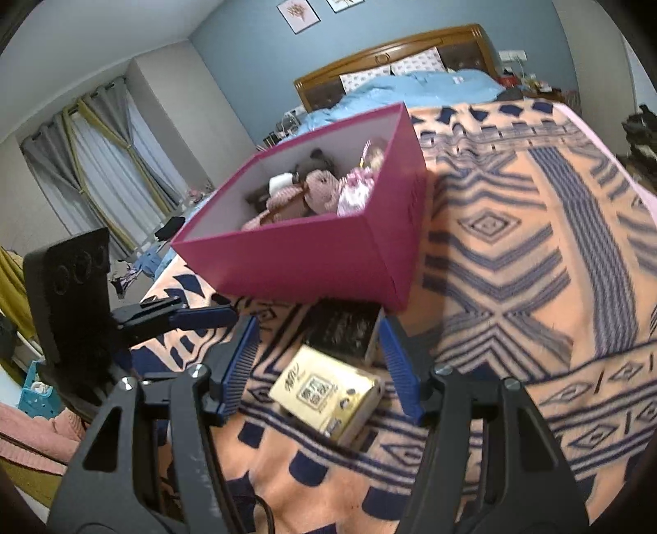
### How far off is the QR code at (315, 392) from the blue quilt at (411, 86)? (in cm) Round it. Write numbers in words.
one hundred sixty-five centimetres

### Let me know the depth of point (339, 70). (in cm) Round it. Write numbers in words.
one hundred seventy-seven centimetres

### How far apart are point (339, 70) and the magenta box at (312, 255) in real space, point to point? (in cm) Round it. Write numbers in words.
two hundred twenty-nine centimetres

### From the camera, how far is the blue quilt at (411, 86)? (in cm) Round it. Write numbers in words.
one hundred twenty-two centimetres

